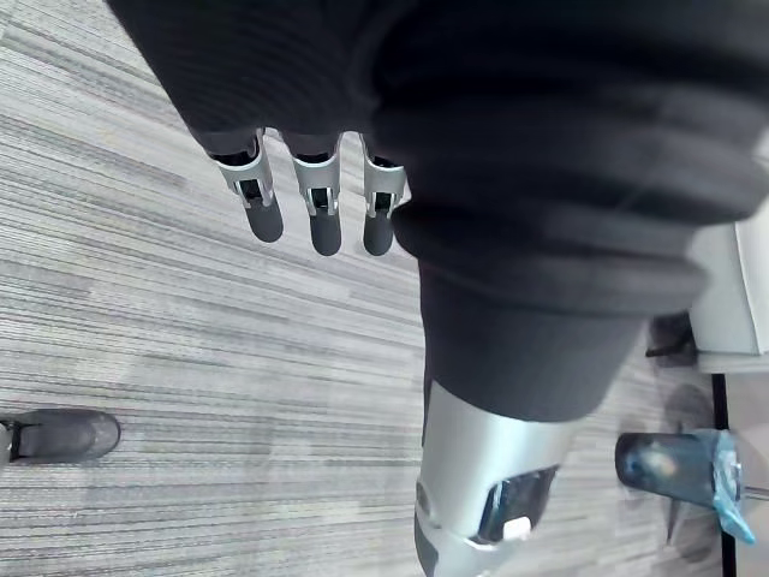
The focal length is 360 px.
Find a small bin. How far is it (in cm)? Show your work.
Location: (678, 467)
Endpoints: (681, 500), (715, 430)
Size in the image = sqrt((715 - 681)**2 + (500 - 430)**2) = 78 px
Physical size ~ 23.7 cm
Distance from the camera = focal length * physical size / size in the image = 360 * 23.7 / 78 = 109.4 cm
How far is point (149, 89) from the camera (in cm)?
54.2
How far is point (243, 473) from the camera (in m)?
0.546
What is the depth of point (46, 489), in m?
0.428
